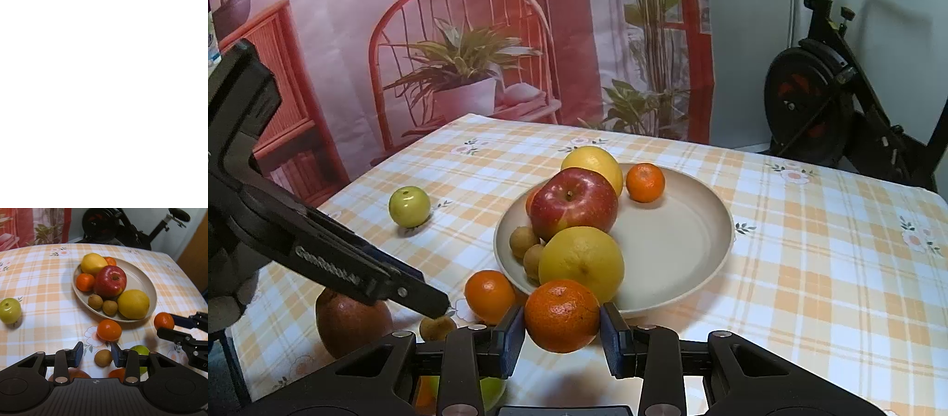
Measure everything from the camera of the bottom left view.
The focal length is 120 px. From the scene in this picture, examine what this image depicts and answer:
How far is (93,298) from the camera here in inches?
8.37

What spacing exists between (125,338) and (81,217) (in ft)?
5.119

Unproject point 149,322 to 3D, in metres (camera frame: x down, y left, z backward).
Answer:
(0.023, -0.102, -0.250)

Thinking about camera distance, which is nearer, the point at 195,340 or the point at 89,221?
the point at 195,340

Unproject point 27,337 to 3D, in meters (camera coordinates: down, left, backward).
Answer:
(0.043, 0.130, -0.172)

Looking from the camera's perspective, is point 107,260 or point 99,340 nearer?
point 99,340

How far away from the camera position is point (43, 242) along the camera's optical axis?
0.625m

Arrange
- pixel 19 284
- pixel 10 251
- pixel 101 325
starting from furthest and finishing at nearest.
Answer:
pixel 10 251
pixel 19 284
pixel 101 325

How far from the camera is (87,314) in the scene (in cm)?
22.5

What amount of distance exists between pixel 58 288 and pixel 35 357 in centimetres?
18.5

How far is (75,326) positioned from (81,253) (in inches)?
9.58

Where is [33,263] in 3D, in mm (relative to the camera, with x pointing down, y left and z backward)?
(-136, 191, -269)

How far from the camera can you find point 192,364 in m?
0.107

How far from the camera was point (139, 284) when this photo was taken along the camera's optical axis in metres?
0.301

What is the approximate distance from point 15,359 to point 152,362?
198mm

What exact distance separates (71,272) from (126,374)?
0.269 meters

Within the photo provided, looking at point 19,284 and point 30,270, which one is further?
point 30,270

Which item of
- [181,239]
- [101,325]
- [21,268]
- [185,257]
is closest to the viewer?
[101,325]

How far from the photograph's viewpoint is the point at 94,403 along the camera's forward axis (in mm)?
41

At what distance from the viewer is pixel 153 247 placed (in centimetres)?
121.0

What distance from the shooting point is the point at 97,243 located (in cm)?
128.9

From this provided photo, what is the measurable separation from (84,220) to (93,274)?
132.9 centimetres

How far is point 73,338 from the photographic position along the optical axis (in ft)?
0.634
